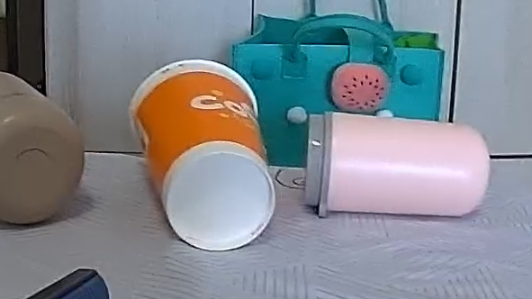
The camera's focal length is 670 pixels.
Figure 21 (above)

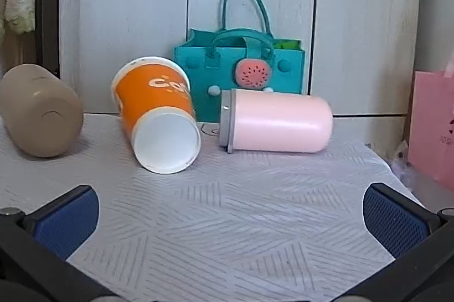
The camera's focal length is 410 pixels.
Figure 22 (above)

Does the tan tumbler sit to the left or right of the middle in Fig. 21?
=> left
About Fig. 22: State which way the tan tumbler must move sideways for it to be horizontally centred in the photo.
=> right
